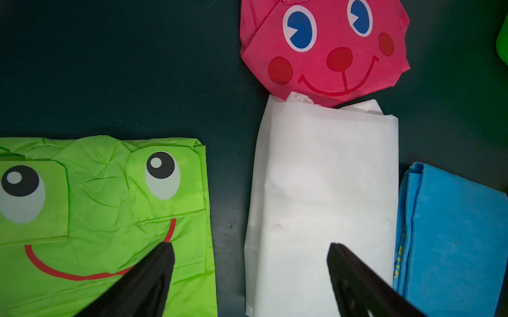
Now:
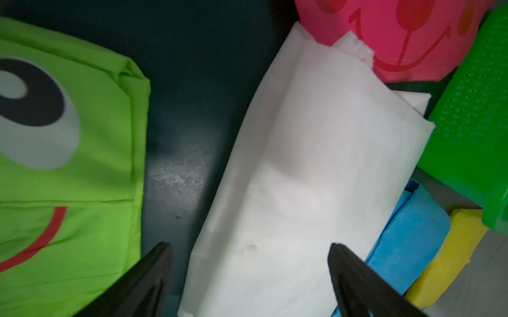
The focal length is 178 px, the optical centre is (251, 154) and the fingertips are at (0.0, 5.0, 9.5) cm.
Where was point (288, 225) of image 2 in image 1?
[300, 207]
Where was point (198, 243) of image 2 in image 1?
[247, 239]
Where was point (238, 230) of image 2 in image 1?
[266, 215]
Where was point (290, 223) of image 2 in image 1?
[301, 204]
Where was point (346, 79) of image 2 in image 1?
[298, 113]
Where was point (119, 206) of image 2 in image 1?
[199, 214]
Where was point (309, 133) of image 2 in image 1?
[290, 146]
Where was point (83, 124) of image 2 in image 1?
[181, 172]
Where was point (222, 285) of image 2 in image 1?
[265, 258]
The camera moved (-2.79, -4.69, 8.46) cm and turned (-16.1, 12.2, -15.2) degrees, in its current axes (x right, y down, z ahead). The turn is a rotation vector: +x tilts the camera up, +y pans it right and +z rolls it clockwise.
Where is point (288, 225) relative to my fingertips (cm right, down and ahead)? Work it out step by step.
In image 1: (300, 207)
Lens distortion: small
With the camera's turn undone = (300, 207) rotated by (16.1, -12.2, 15.2) degrees = (252, 160)
Shift in y = 160 - 225 = -65 px
Pixels from centre = 160 - 154 = 6 px
Depth = (focal length * move down - pixels from centre * move ahead) / shift = (178 * (-4.69) - 6 * 8.46) / (-65) = (-834.82 - 50.76) / (-65) = -885.58 / (-65) = 13.6 cm
Right of the camera ~ 2.8 cm
Down from the camera ~ 5.1 cm
From the fingertips = (right, down, depth) - fingertips = (2.8, 5.1, 13.6) - (0.0, 5.0, 9.5) = (2.8, 0.1, 4.1) cm
Between the fingers? no
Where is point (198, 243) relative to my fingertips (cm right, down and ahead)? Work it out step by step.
In image 1: (247, 239)
Lens distortion: small
With the camera's turn undone = (247, 239) rotated by (16.1, -12.2, 15.2) degrees = (196, 177)
Shift in y = 177 - 243 = -66 px
Pixels from centre = 177 - 154 = 23 px
Depth = (focal length * move down - pixels from centre * move ahead) / shift = (178 * (-4.69) - 23 * 8.46) / (-66) = (-834.82 - 194.58) / (-66) = -1029.4 / (-66) = 15.6 cm
Right of the camera ~ -4.7 cm
Down from the camera ~ 7.3 cm
From the fingertips = (right, down, depth) - fingertips = (-4.7, 7.3, 15.6) - (0.0, 5.0, 9.5) = (-4.7, 2.3, 6.1) cm
Between the fingers? no
